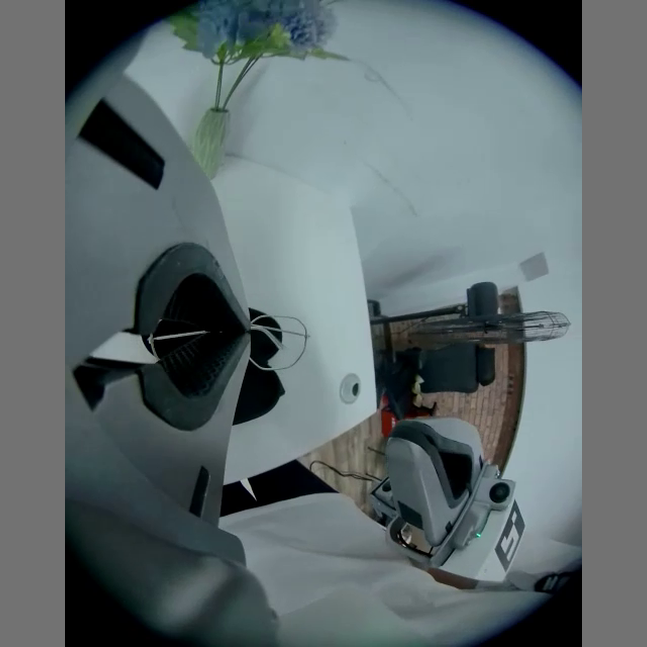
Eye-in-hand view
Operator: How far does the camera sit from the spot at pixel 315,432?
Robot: 24.5 cm.
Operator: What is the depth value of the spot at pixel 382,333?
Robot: 153.7 cm.
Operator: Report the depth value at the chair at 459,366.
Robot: 91.0 cm.
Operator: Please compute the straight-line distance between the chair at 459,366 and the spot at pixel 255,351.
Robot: 135.0 cm.
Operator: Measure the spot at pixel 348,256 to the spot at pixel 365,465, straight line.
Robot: 194.9 cm.
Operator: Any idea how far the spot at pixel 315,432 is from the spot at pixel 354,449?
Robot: 142.6 cm.
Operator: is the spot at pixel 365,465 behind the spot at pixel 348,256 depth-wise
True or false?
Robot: True.
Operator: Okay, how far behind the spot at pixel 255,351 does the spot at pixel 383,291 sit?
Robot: 92.6 cm.
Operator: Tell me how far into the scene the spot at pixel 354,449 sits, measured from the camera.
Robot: 122.0 cm.
